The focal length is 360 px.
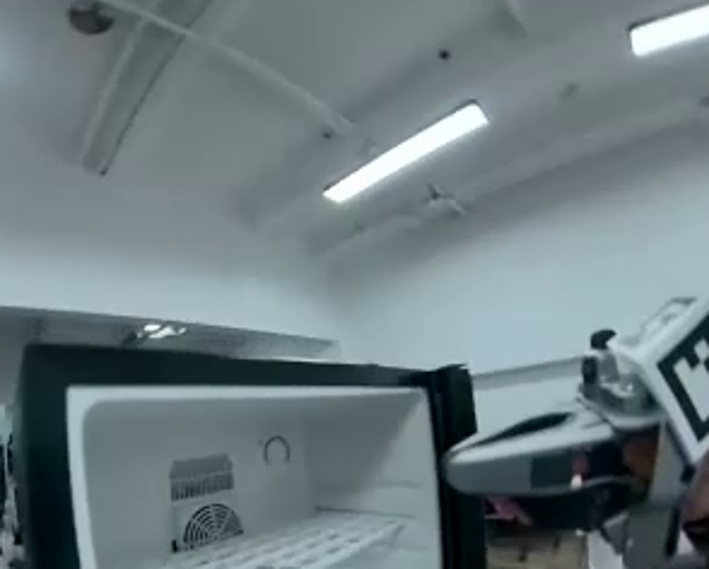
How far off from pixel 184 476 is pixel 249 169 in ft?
9.904

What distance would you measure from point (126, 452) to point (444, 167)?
10.697ft

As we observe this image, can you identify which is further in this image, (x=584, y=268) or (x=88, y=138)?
(x=584, y=268)

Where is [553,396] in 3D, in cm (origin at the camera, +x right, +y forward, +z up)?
(164.7, 278.5, -82.1)

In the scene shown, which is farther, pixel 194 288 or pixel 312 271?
pixel 312 271

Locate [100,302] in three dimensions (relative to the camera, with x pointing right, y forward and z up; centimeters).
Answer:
(-173.5, 216.7, -3.9)

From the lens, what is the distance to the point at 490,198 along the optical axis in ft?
10.976

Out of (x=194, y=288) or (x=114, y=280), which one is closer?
(x=114, y=280)

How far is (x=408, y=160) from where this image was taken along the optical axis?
7.861 feet

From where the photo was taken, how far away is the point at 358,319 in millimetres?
3917

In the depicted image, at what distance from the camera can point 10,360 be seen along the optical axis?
12.720 ft

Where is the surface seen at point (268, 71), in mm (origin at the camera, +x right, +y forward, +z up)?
(-446, 2077, 1271)

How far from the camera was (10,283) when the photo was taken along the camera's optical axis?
1.743m

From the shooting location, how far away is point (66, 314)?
1.991 meters

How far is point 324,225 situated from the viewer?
3.712m

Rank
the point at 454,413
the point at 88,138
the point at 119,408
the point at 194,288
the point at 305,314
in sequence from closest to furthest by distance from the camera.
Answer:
the point at 119,408 < the point at 454,413 < the point at 88,138 < the point at 194,288 < the point at 305,314

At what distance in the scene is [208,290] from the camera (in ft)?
9.483

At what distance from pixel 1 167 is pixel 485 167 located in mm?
3619

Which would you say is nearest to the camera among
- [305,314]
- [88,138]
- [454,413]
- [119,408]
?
[119,408]

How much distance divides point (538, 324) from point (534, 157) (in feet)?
4.264

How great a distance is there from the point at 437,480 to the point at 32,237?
2.789 metres

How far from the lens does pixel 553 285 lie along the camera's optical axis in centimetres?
292.7

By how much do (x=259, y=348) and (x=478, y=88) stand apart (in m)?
3.238
